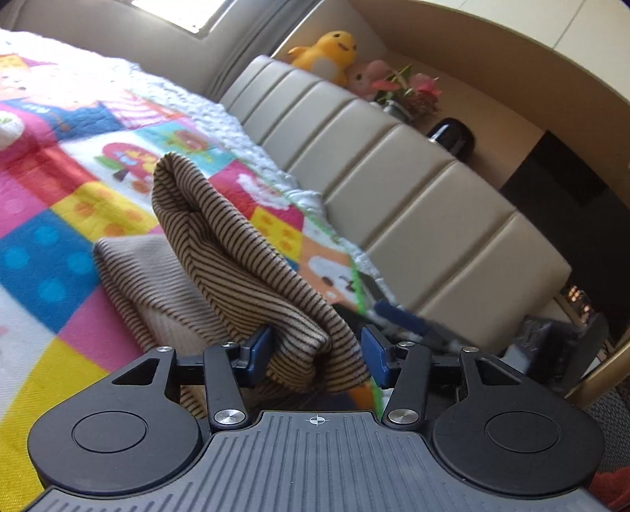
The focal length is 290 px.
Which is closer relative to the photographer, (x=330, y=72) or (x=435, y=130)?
(x=435, y=130)

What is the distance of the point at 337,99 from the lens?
31.98 inches

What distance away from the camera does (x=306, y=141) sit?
2.777 feet

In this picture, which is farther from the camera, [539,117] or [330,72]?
[330,72]

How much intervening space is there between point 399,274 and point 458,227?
0.163m

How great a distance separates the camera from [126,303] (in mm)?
175

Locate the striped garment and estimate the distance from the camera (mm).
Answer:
(236,252), 134 mm

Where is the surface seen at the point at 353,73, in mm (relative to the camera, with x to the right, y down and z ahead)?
(203, -972, 1306)

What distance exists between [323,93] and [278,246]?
0.666 m

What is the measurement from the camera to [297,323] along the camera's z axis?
0.124 metres

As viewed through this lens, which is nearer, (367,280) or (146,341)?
(146,341)

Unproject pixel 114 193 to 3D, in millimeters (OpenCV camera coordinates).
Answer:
(-227, -76, 274)

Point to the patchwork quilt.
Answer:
(59,220)

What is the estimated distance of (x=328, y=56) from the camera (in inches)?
45.37

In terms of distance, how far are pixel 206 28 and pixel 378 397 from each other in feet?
7.621

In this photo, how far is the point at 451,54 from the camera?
3.300 feet

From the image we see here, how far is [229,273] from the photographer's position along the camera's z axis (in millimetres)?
134

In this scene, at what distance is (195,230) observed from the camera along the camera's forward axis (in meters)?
0.138

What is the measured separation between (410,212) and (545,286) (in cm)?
33.8
